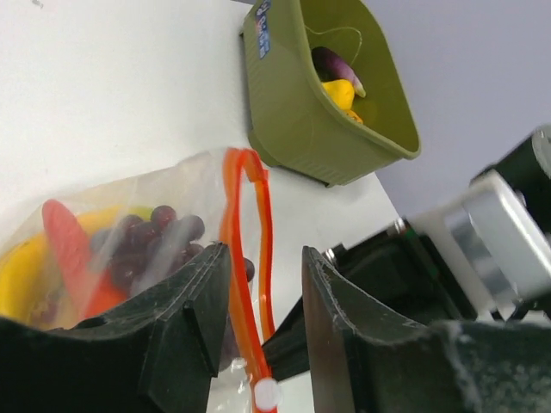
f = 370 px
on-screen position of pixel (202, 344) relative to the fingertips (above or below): Below.
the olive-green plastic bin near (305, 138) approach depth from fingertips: 34.0 centimetres.
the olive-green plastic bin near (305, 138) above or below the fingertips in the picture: Above.
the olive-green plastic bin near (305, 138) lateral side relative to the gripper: Right.
